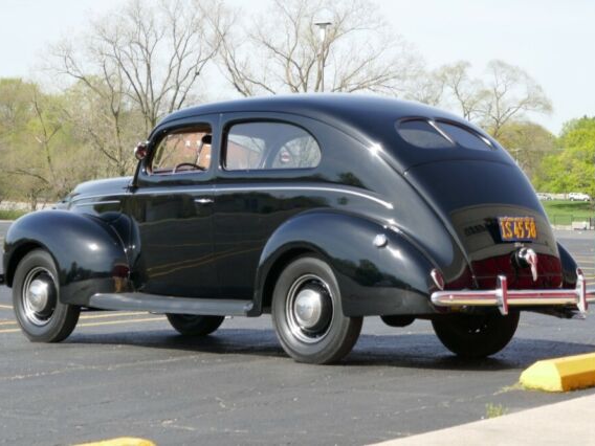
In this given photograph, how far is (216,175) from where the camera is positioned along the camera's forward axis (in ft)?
32.2

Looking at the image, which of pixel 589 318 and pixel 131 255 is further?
pixel 589 318

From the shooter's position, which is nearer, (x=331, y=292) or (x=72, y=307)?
(x=331, y=292)

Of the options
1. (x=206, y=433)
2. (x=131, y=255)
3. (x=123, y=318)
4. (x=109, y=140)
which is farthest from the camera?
(x=109, y=140)

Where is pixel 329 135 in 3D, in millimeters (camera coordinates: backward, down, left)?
(-9199, -656, -240)

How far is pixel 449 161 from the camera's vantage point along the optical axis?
901 cm

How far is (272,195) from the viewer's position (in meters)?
9.30

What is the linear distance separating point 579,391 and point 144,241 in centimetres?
405

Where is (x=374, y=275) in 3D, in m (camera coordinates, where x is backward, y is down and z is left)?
(-8.48, 0.37, -0.53)

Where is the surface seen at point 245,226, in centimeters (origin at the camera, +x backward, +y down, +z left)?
(-945, 3, 40)

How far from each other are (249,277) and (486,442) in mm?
4180

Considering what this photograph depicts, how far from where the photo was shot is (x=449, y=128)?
9.51m

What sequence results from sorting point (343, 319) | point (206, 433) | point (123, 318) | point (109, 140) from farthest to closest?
point (109, 140) > point (123, 318) > point (343, 319) > point (206, 433)

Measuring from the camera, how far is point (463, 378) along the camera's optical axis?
8341 millimetres

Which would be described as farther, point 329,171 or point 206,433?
point 329,171

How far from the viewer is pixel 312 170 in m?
9.17

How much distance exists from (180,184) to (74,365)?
74.3 inches

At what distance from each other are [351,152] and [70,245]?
277 cm

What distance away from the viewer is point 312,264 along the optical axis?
8806mm

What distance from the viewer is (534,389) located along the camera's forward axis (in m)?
7.60

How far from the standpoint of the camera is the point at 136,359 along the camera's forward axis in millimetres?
9378

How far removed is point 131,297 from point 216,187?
117cm

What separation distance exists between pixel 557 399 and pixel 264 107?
3.63m
